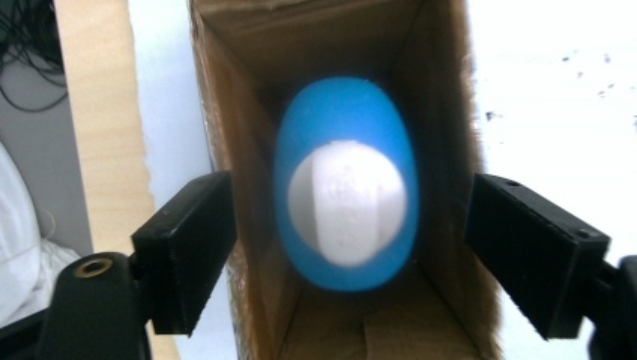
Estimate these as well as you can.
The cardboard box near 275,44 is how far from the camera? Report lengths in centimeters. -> About 15.7 centimeters from the camera.
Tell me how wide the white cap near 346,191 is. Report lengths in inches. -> About 1.3 inches, judging by the image.
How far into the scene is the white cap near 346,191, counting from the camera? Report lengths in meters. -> I'd say 0.083 meters.
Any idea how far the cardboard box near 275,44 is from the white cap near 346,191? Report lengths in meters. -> Around 0.105 meters.
